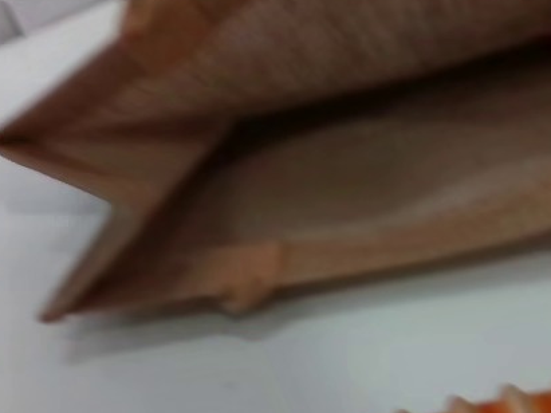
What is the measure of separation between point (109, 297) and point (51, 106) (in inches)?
4.03

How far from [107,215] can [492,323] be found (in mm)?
256

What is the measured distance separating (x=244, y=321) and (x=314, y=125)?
157 millimetres

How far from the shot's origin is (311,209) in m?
0.43

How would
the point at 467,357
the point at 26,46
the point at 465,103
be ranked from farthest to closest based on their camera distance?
the point at 26,46 → the point at 465,103 → the point at 467,357

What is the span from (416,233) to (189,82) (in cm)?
15.3

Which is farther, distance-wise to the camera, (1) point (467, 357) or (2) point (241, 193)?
(2) point (241, 193)

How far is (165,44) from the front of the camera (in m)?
0.41

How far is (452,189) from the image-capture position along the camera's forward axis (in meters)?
0.39

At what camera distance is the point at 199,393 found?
35.4 centimetres

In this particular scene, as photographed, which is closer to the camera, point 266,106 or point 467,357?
point 467,357

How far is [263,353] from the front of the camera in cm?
36.3

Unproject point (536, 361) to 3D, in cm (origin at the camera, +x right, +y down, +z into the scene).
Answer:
(10.1, 6.0, 31.5)

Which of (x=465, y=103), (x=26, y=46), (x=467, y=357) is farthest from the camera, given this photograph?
(x=26, y=46)

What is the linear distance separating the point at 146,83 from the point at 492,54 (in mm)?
200

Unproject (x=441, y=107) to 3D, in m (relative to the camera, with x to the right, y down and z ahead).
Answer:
(0.093, -0.055, 0.458)

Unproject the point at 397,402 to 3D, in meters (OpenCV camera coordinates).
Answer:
(0.048, 0.077, 0.318)

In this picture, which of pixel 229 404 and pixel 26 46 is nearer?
pixel 229 404

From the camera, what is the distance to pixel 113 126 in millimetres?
447

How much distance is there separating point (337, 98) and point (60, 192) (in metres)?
0.20

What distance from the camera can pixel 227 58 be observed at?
0.44 m

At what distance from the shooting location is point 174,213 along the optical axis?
1.533ft

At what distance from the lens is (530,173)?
38.0 centimetres
